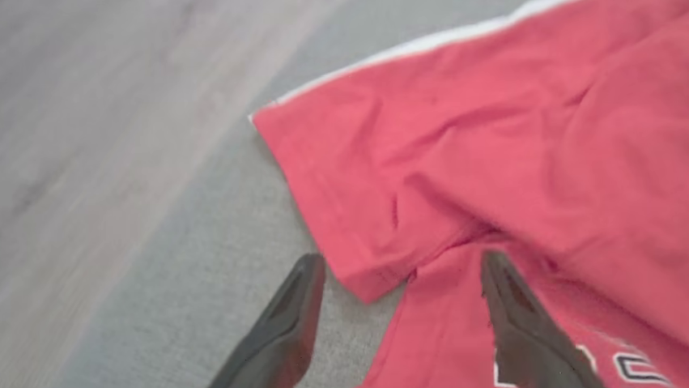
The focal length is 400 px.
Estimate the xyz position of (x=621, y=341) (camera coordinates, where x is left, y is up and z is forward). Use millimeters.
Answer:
(-94, -50, 119)

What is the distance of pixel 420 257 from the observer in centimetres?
15.4

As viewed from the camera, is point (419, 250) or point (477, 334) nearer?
point (477, 334)

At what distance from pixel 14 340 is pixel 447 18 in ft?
2.175

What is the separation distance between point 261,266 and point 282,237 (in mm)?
16

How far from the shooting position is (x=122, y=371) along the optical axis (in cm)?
16.8

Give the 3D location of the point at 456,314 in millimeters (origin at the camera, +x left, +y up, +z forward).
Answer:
(-42, -45, 141)

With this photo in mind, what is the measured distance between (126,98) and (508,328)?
865 mm

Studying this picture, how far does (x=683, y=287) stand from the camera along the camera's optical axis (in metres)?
0.122

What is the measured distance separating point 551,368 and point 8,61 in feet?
3.692

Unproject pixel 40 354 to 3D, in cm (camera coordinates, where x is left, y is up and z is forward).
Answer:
(39.5, -20.9, 54.2)

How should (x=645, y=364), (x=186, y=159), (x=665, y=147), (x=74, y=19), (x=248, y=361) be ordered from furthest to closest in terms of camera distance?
(x=74, y=19)
(x=186, y=159)
(x=665, y=147)
(x=645, y=364)
(x=248, y=361)

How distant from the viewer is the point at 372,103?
218 mm

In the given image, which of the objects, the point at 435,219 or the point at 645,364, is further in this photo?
the point at 435,219

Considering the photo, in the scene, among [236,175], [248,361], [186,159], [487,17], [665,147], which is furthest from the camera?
[186,159]

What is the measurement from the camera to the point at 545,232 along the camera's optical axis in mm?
135

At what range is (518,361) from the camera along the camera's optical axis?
0.239 ft

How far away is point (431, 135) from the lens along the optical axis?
19.9 cm

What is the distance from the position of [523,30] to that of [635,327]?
17.9 centimetres

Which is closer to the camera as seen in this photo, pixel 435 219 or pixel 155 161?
pixel 435 219

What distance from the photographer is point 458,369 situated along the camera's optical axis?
0.412ft

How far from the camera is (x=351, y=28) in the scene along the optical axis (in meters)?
0.299

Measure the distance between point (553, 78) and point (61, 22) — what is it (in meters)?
1.082
